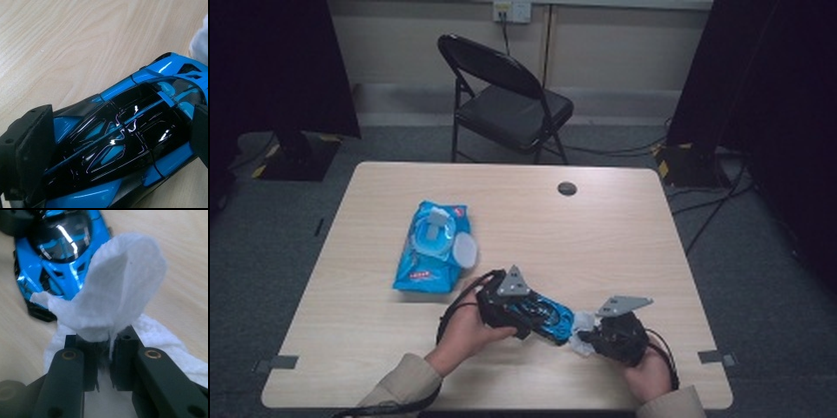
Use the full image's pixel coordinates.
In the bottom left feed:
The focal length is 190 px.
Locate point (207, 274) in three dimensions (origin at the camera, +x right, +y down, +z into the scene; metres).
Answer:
(0.070, -0.027, 0.136)

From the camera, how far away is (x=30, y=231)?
0.12 meters

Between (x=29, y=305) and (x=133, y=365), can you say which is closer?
(x=133, y=365)

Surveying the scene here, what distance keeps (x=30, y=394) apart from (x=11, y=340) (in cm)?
7.1

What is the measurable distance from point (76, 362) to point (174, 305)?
0.283 ft

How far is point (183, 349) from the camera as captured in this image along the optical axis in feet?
0.29

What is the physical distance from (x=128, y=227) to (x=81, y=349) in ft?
0.39

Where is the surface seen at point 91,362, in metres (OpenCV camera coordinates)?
(-0.005, 0.019, 0.075)

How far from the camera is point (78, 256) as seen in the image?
11.3 cm

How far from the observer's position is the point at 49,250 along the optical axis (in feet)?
0.37

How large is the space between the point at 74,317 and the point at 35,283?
0.139 feet

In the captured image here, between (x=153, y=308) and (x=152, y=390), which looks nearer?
(x=152, y=390)

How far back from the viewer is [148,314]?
0.12m

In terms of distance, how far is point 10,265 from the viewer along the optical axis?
5.52 inches

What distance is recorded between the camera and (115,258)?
0.223ft

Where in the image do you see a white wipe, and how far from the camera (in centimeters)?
(116,291), 7.4 centimeters

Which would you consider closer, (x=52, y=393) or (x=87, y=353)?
(x=52, y=393)

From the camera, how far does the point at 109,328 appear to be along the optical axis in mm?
78
